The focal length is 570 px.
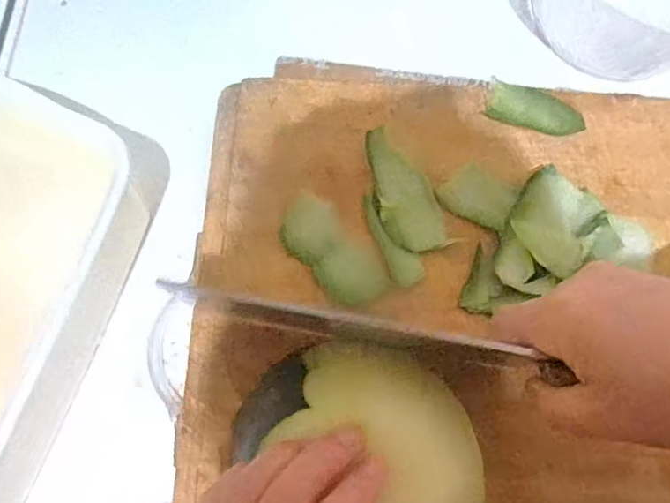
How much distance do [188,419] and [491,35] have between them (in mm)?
521

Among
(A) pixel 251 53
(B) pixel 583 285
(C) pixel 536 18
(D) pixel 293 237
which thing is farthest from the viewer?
(A) pixel 251 53

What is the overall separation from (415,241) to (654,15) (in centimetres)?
25.8

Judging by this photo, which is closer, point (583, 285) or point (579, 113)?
point (583, 285)

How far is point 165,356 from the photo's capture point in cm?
36.6

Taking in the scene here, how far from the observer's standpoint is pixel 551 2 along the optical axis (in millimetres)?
418

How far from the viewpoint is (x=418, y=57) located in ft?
2.152

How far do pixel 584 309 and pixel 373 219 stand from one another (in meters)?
0.154

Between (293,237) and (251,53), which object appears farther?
(251,53)

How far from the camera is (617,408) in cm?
21.6

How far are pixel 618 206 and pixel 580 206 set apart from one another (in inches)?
1.45

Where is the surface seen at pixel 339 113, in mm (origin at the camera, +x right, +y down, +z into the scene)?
(3, -89, 367)

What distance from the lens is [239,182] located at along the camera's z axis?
360 mm

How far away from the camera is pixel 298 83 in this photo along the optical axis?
0.373 metres

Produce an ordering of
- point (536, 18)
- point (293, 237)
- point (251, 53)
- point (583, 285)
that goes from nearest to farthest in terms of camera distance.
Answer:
point (583, 285) → point (293, 237) → point (536, 18) → point (251, 53)

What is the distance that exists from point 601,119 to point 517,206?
89mm

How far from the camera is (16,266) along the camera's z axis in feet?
1.239

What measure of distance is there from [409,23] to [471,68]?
8.7 cm

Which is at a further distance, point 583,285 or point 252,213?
point 252,213

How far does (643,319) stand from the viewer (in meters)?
0.220

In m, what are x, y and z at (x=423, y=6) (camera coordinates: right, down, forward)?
(0.099, -0.274, 0.635)

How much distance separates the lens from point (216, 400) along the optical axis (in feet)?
1.090

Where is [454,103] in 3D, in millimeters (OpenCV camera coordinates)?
(78, -96, 370)
